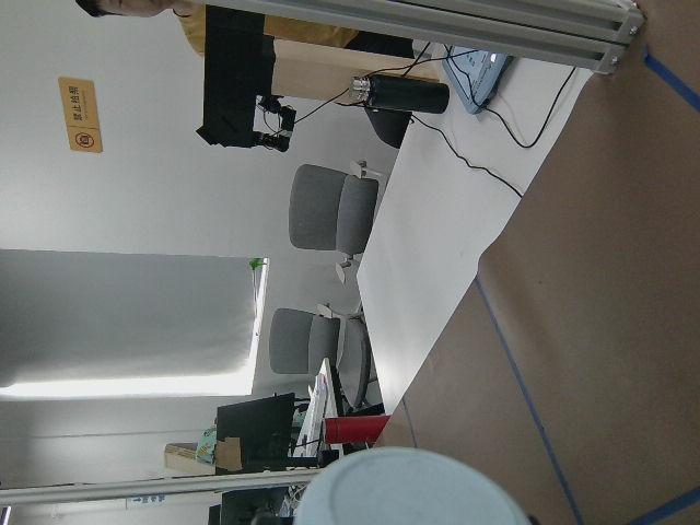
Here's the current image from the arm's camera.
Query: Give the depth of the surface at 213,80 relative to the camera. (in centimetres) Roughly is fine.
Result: 113
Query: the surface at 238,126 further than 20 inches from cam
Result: Yes.
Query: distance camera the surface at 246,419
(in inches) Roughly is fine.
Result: 84
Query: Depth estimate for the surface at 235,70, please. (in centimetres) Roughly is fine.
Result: 112
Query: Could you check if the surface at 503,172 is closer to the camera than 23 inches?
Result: No.
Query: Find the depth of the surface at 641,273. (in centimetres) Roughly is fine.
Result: 50
